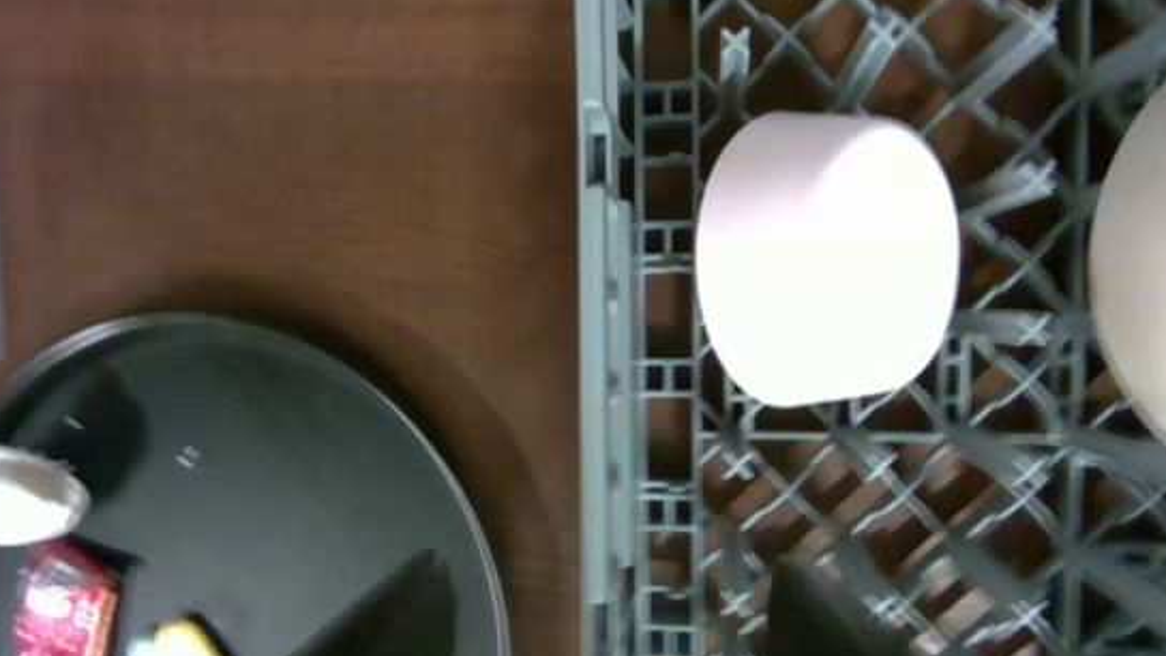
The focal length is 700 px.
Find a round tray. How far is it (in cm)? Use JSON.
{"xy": [266, 476], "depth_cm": 39.7}
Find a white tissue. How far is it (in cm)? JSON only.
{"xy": [13, 498], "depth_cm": 37.4}
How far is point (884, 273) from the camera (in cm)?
23.6
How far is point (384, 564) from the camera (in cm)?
38.8
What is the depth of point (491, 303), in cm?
37.5
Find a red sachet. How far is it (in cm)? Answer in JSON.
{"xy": [63, 624], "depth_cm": 40.4}
